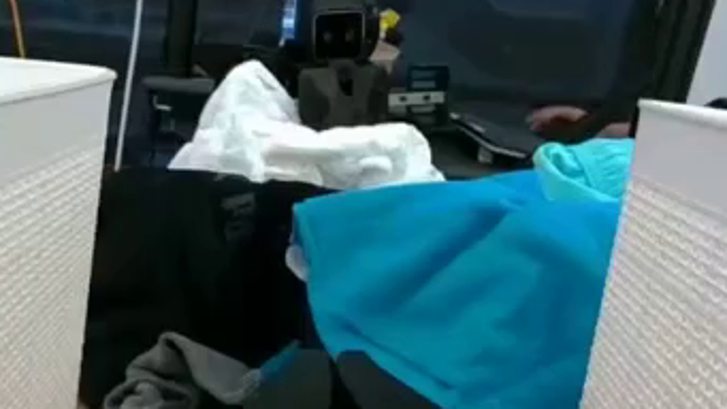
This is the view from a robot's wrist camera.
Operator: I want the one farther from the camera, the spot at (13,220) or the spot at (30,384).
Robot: the spot at (30,384)
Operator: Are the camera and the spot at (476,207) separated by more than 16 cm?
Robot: yes
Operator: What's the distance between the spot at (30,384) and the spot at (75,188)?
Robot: about 7.6 cm
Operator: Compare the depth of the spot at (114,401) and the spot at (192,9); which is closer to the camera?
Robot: the spot at (114,401)
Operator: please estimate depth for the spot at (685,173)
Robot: about 23.3 cm
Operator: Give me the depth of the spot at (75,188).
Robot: about 23.8 cm
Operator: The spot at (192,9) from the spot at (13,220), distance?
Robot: about 102.4 cm
